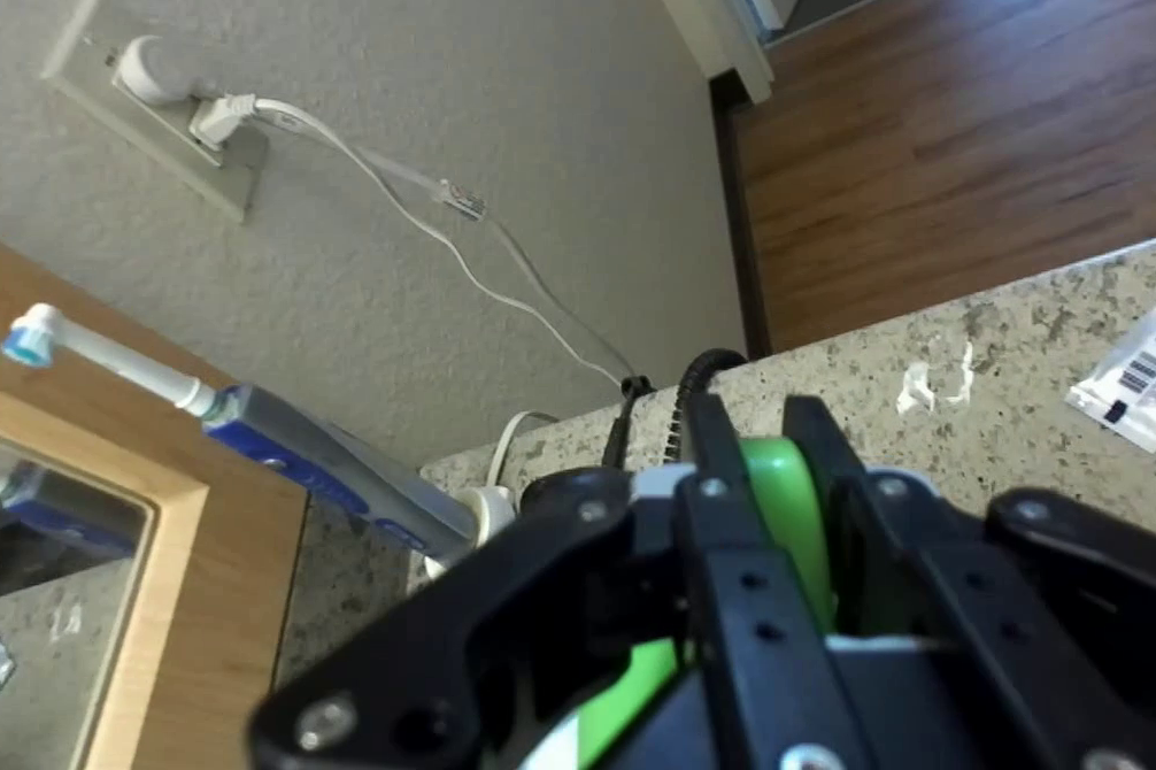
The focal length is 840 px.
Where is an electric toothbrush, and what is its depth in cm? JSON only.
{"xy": [251, 421], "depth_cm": 32.4}
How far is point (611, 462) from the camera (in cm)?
43.4
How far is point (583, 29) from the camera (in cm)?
115.3
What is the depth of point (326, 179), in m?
0.538
